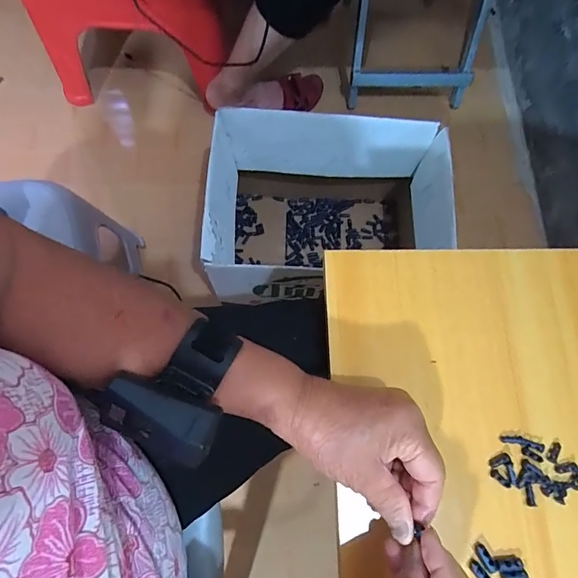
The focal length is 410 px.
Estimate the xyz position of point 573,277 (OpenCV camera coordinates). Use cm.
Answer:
(26.1, -1.0, 37.6)

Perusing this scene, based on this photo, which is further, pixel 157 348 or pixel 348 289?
pixel 348 289

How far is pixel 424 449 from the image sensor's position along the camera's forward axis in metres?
0.272

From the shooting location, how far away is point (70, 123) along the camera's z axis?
1013 mm

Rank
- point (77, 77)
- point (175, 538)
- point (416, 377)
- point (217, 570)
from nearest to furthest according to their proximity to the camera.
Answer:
point (175, 538), point (416, 377), point (217, 570), point (77, 77)

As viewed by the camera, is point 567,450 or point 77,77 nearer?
point 567,450

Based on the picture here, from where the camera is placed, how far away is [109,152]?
3.296 ft

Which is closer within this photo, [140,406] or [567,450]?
[140,406]

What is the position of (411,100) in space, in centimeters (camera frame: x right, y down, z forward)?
(32.0, -49.3, 107.1)

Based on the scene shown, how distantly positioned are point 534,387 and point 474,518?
12.0 cm

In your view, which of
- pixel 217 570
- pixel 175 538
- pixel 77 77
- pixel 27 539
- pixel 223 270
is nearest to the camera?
pixel 27 539

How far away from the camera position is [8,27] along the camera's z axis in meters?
0.972

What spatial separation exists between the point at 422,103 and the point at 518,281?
85.9 centimetres

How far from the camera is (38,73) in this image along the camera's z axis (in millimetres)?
967

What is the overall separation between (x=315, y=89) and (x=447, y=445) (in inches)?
36.89

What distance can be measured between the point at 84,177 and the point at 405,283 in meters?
0.887

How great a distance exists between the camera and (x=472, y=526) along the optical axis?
1.040 ft

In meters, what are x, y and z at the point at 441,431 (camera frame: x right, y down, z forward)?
(0.124, 0.117, 0.335)

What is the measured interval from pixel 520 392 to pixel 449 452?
8.3 centimetres

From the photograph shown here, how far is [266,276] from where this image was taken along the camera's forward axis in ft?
2.099

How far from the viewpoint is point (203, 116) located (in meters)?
1.024

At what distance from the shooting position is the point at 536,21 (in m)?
1.031

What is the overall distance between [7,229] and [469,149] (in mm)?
1066
